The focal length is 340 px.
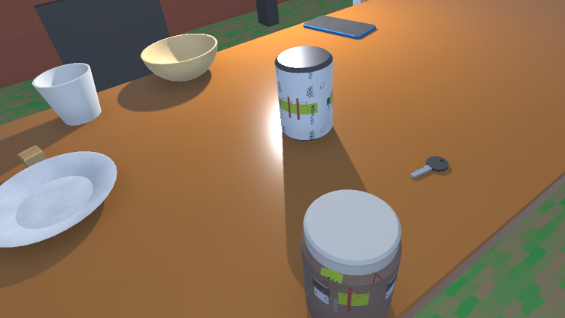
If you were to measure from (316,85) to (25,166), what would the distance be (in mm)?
425

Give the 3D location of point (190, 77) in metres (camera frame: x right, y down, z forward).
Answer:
(-0.173, -0.153, 0.635)

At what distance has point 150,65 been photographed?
0.608 meters

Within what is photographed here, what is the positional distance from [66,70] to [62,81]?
2.1cm

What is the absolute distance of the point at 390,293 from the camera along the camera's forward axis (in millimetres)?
252

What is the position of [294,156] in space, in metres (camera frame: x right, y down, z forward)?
(0.016, -0.005, 0.457)

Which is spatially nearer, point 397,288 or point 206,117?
point 397,288

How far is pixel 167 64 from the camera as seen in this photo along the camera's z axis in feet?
1.947

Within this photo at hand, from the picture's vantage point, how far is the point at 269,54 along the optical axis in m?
0.722

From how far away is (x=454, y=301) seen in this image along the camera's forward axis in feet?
3.872

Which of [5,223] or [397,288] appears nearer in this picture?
[397,288]

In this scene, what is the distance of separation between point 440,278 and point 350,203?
13.1 centimetres

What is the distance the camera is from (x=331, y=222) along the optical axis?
0.780 ft

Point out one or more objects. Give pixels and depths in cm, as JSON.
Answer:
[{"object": "cup", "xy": [70, 95], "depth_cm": 52.5}, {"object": "jar", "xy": [350, 262], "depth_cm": 21.4}, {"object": "key", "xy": [433, 165], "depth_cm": 41.6}, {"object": "phone", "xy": [340, 27], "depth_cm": 78.3}]

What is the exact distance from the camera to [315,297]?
25.9cm

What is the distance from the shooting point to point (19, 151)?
1.706 ft

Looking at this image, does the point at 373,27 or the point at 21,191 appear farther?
the point at 373,27

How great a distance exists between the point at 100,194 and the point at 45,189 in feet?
0.307
